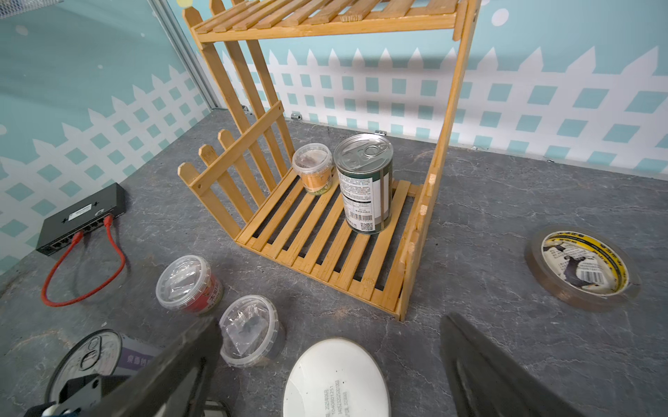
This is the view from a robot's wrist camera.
**Question:** What do the fingertips have to move, sideways, up/down and forward/back, to reach the white-lidded jar? Reply in plain English.
**Answer:** Should be 0.2 inches to the right, 4.8 inches down and 1.9 inches forward.

